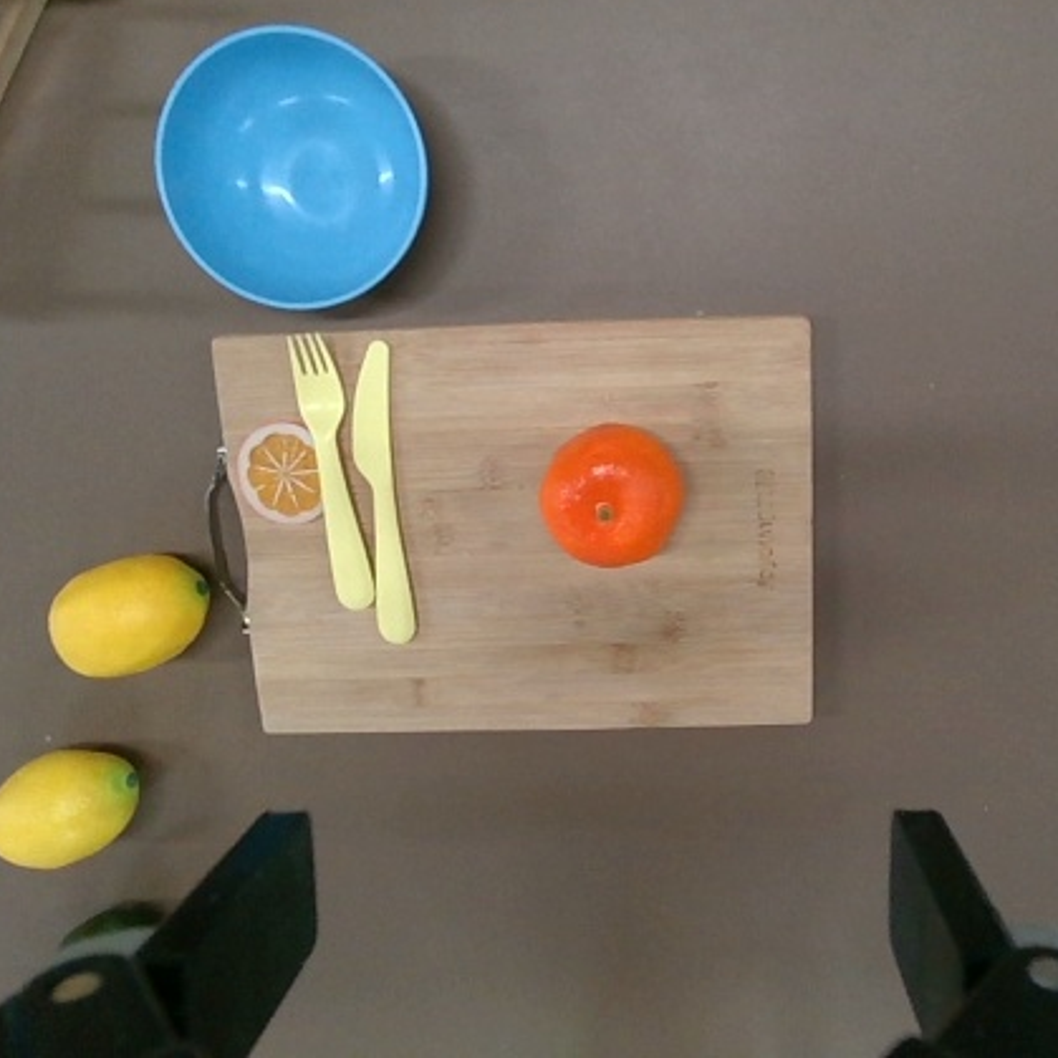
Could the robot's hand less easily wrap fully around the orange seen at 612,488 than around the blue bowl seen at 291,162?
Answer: No.
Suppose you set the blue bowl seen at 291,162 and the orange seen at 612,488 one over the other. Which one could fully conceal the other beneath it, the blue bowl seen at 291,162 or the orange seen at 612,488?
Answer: The blue bowl.
